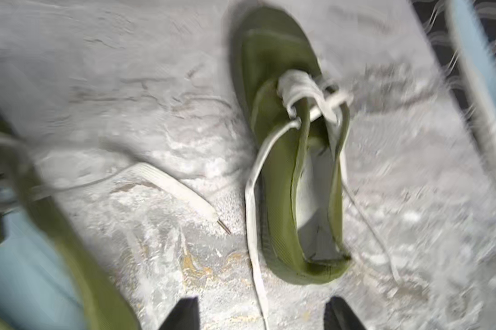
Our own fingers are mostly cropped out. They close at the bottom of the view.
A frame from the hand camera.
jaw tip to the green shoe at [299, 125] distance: 16.2 centimeters
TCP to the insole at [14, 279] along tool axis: 7.5 centimeters
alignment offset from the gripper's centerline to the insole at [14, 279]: left by 16.0 centimeters, then down by 7.1 centimeters
